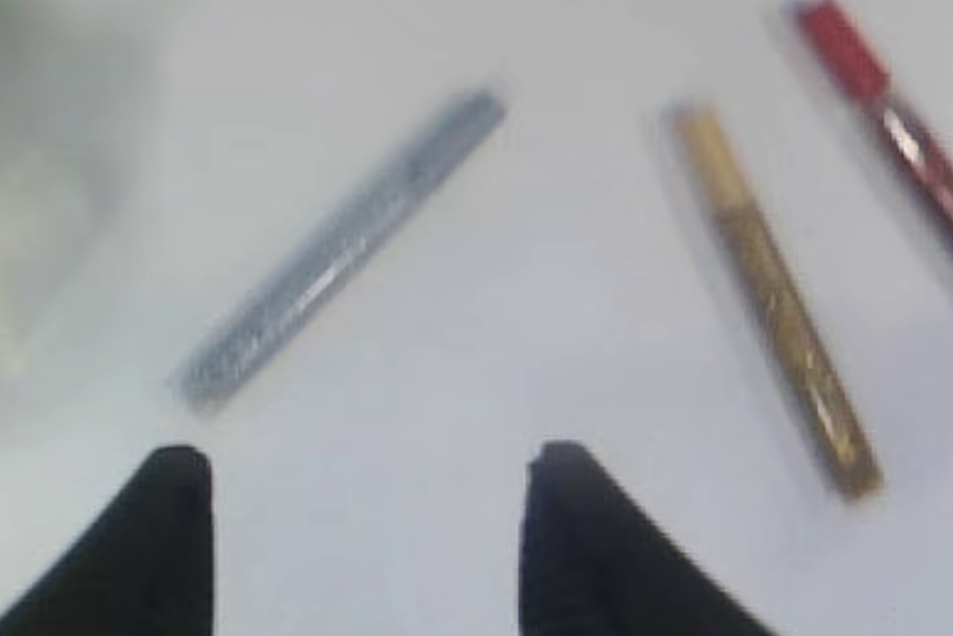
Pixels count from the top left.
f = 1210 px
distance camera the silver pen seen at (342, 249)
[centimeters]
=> 35.5cm
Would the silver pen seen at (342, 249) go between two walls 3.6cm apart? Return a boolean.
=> True
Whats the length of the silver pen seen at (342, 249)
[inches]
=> 5.1in
